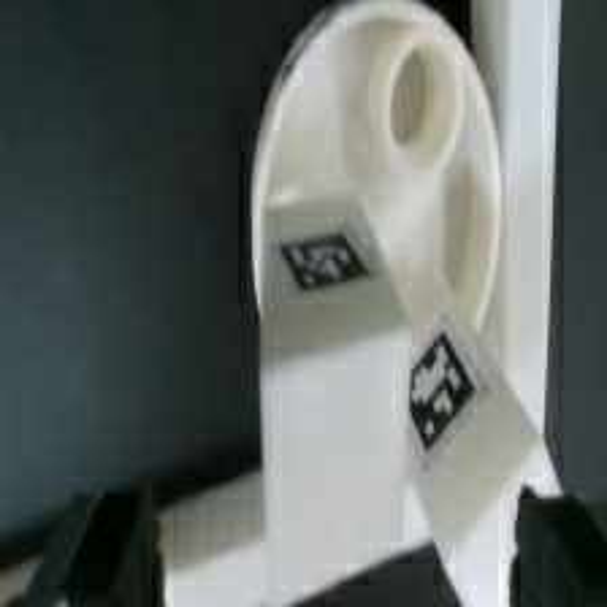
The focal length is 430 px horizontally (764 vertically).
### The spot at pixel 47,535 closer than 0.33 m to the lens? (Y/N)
Y

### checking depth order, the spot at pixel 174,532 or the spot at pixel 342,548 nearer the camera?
In the depth comparison of the spot at pixel 174,532 and the spot at pixel 342,548, the closer one is the spot at pixel 342,548.

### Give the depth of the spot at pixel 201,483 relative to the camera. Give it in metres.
Looking through the camera, the spot at pixel 201,483 is about 0.219 m away.

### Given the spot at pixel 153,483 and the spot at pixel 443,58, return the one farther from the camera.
Between the spot at pixel 153,483 and the spot at pixel 443,58, the one lying at greater depth is the spot at pixel 153,483.

